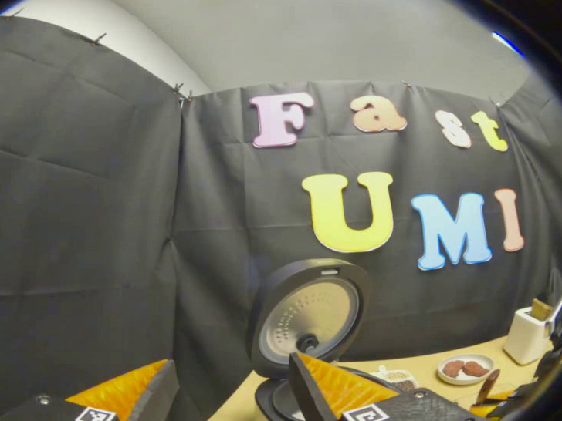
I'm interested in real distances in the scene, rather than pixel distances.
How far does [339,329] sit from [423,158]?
0.905m

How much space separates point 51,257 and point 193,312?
607mm

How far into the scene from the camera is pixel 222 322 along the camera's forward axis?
84.7 centimetres

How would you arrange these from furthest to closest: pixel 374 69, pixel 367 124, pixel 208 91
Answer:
1. pixel 208 91
2. pixel 374 69
3. pixel 367 124

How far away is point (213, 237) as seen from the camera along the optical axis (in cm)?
94.9

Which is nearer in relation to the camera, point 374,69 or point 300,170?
point 300,170

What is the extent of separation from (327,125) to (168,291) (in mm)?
1077

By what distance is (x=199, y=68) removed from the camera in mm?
2471

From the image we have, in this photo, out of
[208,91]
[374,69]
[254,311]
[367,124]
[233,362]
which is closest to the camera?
[254,311]

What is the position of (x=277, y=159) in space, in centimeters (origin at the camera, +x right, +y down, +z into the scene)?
(-0.9, -24.5, 103.4)

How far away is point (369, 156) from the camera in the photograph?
38.96 inches

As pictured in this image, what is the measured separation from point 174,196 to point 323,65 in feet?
8.280

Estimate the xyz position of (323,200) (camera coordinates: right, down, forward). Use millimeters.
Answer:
(163, -47, 942)

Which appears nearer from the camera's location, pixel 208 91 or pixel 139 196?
pixel 139 196

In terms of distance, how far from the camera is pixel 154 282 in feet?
2.622

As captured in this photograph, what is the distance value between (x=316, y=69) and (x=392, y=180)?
92.08 inches

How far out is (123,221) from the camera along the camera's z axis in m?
0.728

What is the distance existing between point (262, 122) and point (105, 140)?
0.701 meters

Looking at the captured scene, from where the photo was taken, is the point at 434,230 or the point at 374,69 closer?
the point at 434,230

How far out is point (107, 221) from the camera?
26.16 inches

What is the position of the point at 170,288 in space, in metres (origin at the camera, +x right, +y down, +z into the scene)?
(-0.439, 0.357, 0.869)

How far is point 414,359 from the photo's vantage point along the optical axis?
60.0cm

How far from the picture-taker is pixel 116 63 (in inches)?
29.98
